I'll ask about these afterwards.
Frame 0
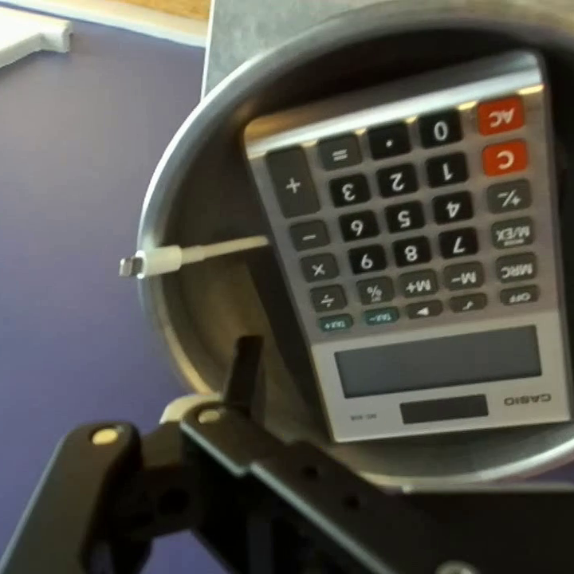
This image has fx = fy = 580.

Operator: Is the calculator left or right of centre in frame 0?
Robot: right
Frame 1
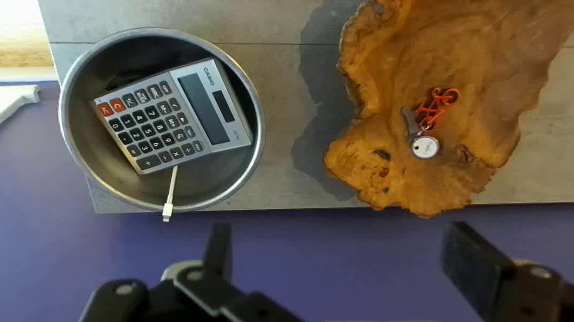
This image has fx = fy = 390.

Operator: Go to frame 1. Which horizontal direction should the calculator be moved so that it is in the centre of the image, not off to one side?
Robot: right
